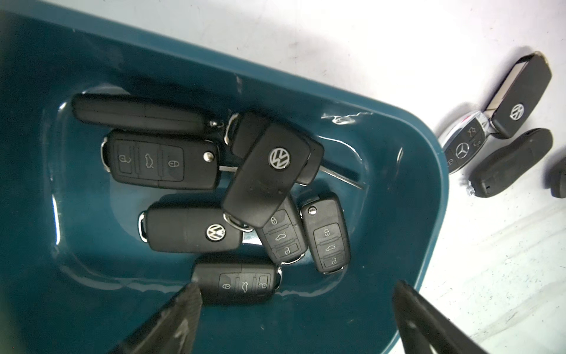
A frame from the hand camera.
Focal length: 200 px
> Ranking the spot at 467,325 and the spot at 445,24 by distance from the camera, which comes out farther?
spot at 467,325
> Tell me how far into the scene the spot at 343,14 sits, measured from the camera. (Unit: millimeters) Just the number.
137
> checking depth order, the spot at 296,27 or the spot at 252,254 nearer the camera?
spot at 296,27
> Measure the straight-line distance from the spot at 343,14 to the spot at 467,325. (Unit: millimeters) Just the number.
352
